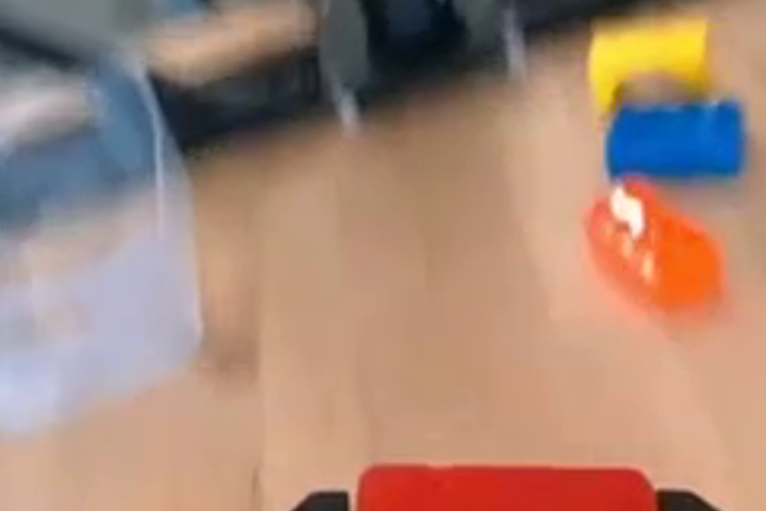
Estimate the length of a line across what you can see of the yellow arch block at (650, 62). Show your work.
True size: about 6.2 cm
Edges: (588, 73), (708, 53)
Size in pixels = sqrt((708 - 588)^2 + (73 - 53)^2) = 122 px
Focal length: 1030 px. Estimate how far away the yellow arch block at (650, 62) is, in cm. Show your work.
Distance = focal length * true size / size in pixels = 1030 * 6.2 / 122 = 52.3 cm
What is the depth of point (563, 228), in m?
0.511
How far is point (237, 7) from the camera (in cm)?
77.3
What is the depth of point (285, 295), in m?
0.541
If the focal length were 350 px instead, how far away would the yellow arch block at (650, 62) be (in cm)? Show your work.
Distance = focal length * true size / size in pixels = 350 * 6.2 / 122 = 17.8 cm
